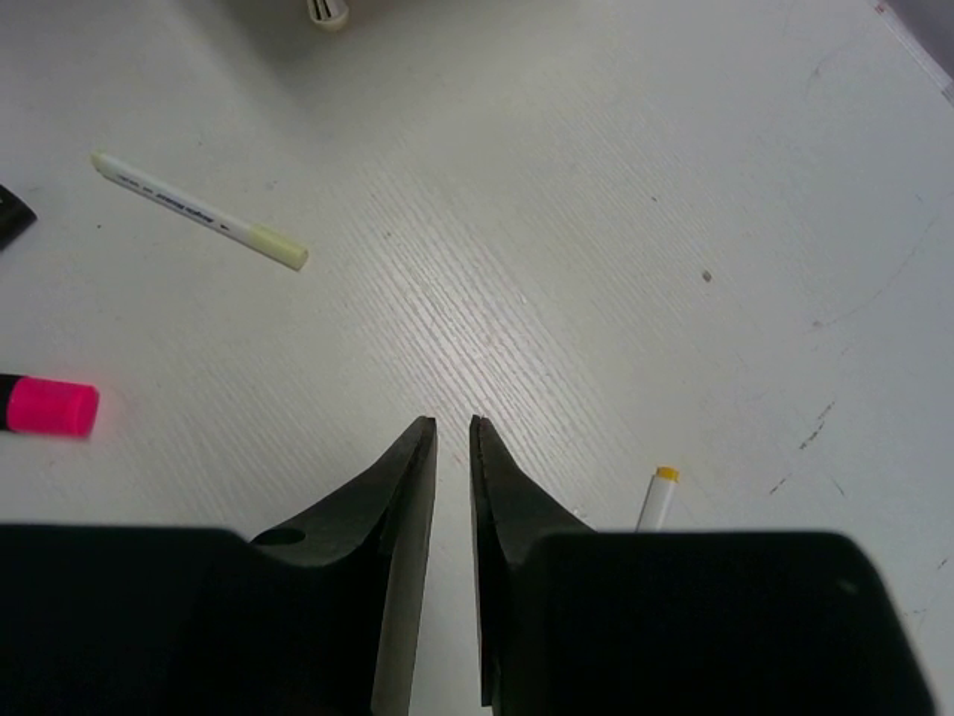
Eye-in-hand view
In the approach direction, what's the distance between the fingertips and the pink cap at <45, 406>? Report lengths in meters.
roughly 0.078 m
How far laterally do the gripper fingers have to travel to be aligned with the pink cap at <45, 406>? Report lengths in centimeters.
20.3 cm left
